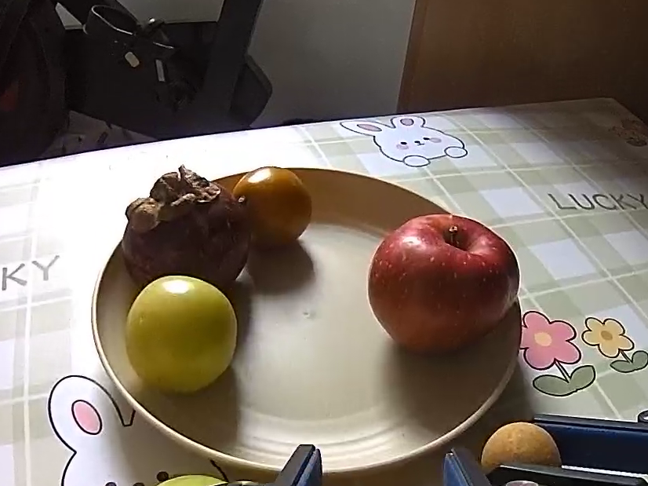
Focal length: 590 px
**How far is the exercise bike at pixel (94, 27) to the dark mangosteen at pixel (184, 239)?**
65.6 centimetres.

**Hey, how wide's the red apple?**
6.4 centimetres.

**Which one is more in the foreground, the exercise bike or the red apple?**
The red apple.

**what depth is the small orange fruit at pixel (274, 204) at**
28.7 centimetres.

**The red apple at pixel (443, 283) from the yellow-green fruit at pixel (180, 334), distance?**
10.4 centimetres.

